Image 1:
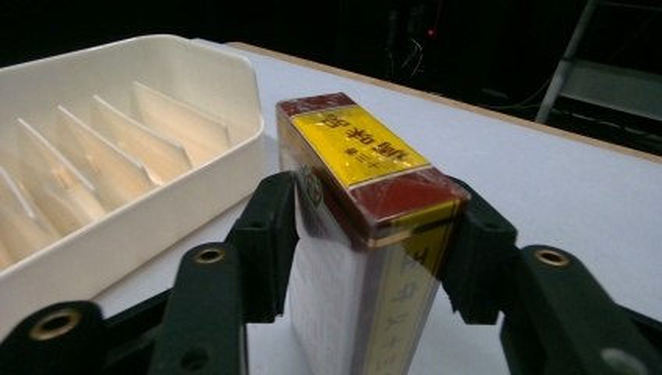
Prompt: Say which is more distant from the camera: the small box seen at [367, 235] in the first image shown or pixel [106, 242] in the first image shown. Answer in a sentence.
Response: My answer is pixel [106, 242] in the first image shown.

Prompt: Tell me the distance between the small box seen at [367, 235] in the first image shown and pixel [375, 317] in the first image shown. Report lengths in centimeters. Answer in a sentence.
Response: That's roughly 2.8 cm.

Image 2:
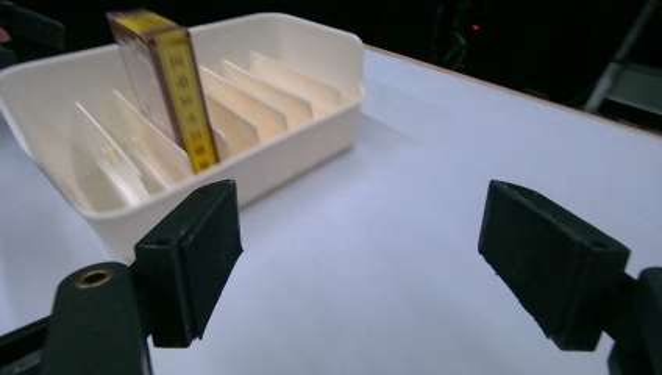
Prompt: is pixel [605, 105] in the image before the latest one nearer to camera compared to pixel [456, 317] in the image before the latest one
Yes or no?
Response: No.

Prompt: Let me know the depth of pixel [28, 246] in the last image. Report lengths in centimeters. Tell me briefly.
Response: Estimated at 22.9 cm.

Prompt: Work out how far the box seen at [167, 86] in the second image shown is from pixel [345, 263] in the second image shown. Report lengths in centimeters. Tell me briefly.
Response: ~15.1 cm

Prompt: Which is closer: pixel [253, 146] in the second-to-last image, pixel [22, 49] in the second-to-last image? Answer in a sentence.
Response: Pixel [253, 146] in the second-to-last image is the nearer one.

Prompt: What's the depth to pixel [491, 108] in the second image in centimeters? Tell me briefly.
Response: Around 38.4 cm.

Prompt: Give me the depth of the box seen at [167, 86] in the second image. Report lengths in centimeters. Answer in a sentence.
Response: I'd say 19.5 cm.

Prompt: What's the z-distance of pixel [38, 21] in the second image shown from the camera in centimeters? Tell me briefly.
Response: Looks like 31.0 cm.

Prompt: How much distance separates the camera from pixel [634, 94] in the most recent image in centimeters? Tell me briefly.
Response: 124.1 cm or so.

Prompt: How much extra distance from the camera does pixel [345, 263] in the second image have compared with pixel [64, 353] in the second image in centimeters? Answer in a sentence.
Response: It's 17.5 cm farther away.

